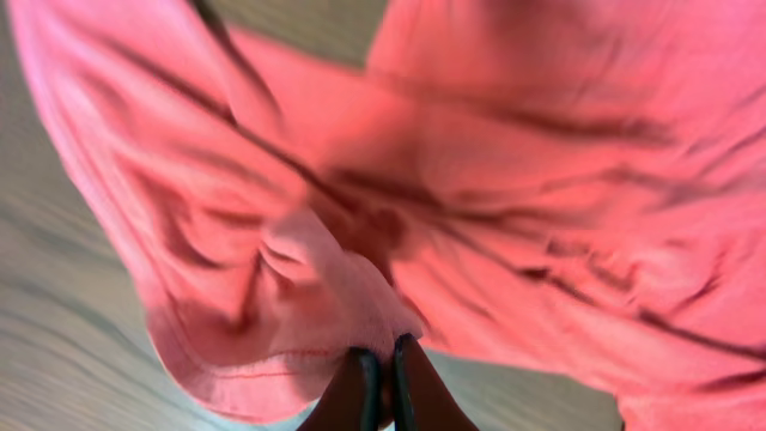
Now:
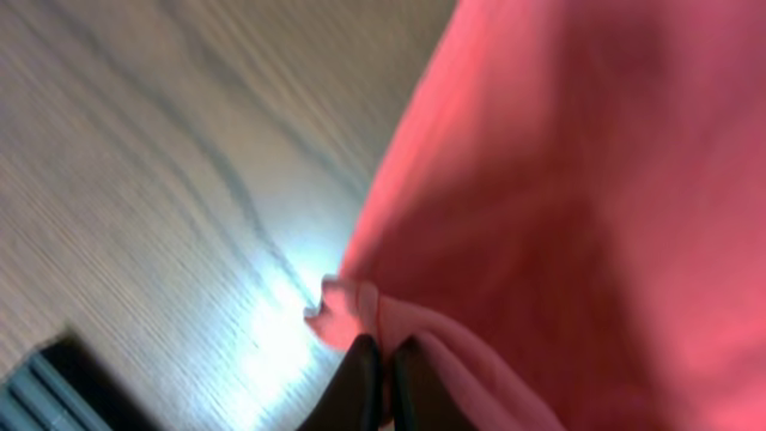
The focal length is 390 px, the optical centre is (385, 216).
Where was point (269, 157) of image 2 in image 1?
[122, 293]
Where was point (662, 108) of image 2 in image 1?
[382, 139]
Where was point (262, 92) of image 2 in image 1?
[98, 248]
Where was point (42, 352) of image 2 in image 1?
out of view
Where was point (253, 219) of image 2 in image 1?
[129, 345]
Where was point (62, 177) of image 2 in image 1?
out of view
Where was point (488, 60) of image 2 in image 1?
[249, 157]
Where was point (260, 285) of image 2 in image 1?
[155, 393]
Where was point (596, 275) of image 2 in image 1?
[391, 278]
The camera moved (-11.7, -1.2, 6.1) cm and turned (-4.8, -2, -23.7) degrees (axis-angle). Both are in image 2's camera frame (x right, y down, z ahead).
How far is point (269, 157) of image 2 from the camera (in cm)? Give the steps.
Match in image 1: (122, 293)
Lens distortion: small
Without the rotation = (122, 293) rotated by (4.8, 2, 23.7) degrees = (139, 153)
Shift in x = 139 - 269 = -130 px
Pixels from centre = 139 - 385 = -246 px
Depth = (focal length · move right - pixels from centre · move ahead) / shift = (390 · (-11.7) - (-246) · 6.1) / (-130) = (-4563 - (-1500.6)) / (-130) = -3062.4 / (-130) = 23.6 cm
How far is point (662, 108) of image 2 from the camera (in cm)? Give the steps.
Match in image 1: (382, 139)
Lens distortion: small
Without the rotation = (382, 139) rotated by (4.8, 2, 23.7) degrees = (434, 113)
Shift in x = 434 - 662 = -228 px
Pixels from centre = 434 - 385 = 49 px
Depth = (focal length · move right - pixels from centre · move ahead) / shift = (390 · (-11.7) - 49 · 6.1) / (-228) = (-4563 - 298.9) / (-228) = -4861.9 / (-228) = 21.3 cm
